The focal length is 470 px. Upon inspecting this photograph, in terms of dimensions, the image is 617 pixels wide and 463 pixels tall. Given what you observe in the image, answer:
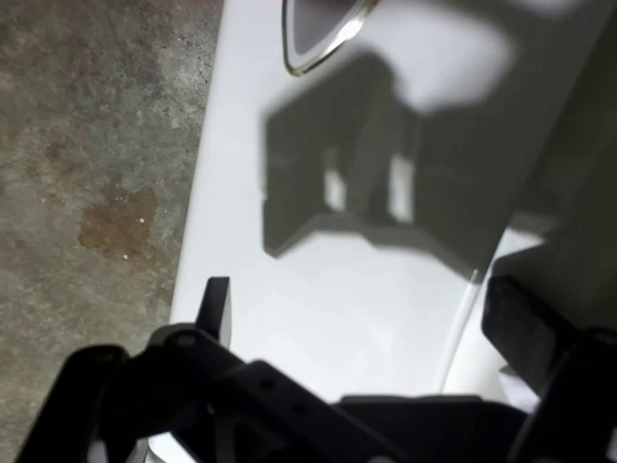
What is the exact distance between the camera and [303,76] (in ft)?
0.514

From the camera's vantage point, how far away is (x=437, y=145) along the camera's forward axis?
0.153 metres

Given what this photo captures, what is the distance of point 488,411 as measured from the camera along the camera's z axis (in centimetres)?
9.6

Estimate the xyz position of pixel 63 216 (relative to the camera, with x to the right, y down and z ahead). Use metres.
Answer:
(-0.613, -0.038, 1.137)

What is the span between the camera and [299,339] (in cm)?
19.5

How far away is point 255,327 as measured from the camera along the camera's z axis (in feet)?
0.657

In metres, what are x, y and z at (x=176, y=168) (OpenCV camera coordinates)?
(-0.310, -0.147, 1.085)

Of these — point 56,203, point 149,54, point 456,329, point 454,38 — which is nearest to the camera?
point 454,38

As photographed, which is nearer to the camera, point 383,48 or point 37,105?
point 383,48

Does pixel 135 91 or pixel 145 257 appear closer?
pixel 135 91

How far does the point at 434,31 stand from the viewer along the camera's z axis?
14.2 cm

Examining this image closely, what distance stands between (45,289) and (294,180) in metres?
1.301

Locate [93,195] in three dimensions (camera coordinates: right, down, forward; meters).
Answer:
(-0.524, -0.087, 1.112)

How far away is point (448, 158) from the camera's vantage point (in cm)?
15.4

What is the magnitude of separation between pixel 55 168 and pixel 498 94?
1147 millimetres

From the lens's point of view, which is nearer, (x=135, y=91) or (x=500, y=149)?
(x=500, y=149)

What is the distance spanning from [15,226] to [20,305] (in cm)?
25.9

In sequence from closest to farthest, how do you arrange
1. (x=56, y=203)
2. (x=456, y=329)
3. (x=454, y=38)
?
(x=454, y=38)
(x=456, y=329)
(x=56, y=203)

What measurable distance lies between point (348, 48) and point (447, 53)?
0.097 ft

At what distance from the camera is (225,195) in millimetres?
184

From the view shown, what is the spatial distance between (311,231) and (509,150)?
2.77 inches

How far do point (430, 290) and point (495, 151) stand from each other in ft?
0.172

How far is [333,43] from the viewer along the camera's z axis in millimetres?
142
